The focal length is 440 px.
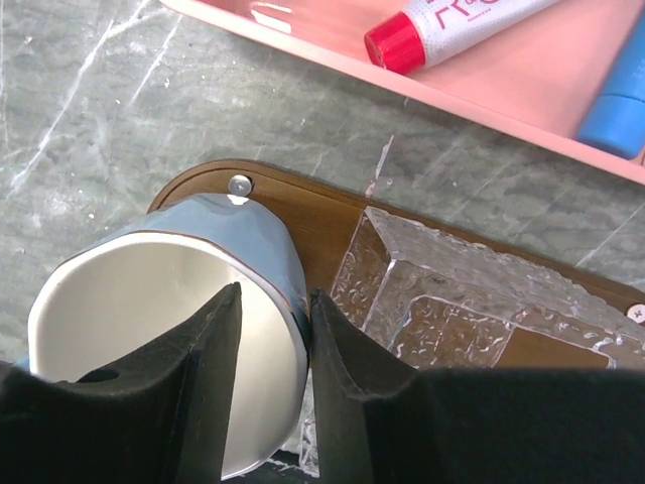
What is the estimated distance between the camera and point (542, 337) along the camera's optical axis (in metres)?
0.16

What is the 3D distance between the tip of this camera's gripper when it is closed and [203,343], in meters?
0.06

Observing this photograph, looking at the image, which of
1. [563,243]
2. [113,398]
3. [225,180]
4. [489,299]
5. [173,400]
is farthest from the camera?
[563,243]

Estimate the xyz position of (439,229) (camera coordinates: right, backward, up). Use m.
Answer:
(0.061, -0.235, 0.007)

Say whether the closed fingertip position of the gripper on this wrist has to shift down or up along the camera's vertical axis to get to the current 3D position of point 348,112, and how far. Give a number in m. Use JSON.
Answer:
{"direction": "up", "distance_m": 0.088}

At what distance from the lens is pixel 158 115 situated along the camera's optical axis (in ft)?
0.77

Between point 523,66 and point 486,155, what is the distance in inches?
1.89

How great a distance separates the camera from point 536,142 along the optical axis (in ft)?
0.54

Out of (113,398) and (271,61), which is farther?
(271,61)

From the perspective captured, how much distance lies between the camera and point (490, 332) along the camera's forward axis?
6.17 inches

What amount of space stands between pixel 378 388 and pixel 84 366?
108 mm

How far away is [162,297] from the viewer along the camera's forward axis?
18.2cm

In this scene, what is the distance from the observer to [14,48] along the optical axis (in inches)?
8.73

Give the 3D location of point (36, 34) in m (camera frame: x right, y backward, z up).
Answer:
(-0.153, -0.220, 0.111)

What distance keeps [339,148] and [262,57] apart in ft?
0.21

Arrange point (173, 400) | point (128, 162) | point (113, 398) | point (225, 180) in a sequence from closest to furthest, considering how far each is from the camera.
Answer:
point (113, 398) < point (173, 400) < point (225, 180) < point (128, 162)

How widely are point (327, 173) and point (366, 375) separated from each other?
0.18 meters

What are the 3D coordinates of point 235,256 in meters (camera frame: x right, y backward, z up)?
(-0.024, -0.120, -0.004)

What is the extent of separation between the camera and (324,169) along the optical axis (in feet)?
0.81

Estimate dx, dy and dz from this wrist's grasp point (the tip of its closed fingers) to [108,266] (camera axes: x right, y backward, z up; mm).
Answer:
(-53, 12, 10)

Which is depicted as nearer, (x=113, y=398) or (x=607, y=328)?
(x=113, y=398)

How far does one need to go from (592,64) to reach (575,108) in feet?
0.07

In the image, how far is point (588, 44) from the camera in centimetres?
23.0

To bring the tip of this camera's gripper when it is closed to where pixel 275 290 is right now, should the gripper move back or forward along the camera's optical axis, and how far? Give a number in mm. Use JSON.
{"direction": "back", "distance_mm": 27}

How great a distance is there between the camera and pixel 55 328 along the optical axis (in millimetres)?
124

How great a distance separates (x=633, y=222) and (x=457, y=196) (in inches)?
4.06

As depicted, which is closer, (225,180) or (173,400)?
(173,400)
